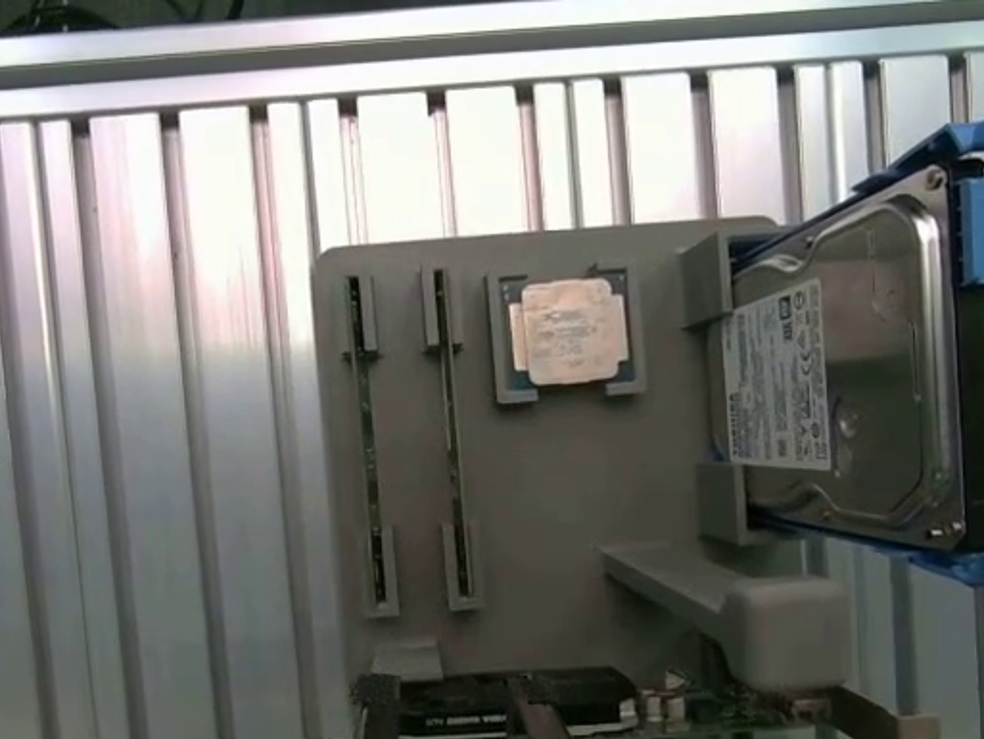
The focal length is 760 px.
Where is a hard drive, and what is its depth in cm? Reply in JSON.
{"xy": [866, 402], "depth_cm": 22.1}
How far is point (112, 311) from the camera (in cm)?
33.7
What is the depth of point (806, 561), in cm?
34.9
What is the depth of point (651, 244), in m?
0.33
